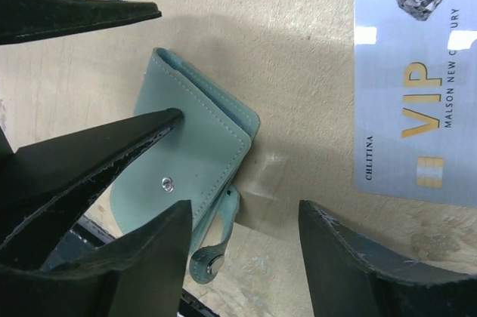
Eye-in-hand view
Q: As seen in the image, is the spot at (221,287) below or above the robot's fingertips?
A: below
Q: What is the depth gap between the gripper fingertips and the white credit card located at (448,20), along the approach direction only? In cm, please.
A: 2.1 centimetres
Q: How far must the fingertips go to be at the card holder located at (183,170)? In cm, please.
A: 4.8 centimetres
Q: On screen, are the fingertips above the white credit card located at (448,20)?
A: no
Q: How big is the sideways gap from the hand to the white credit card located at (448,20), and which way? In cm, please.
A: right by 6.7 centimetres
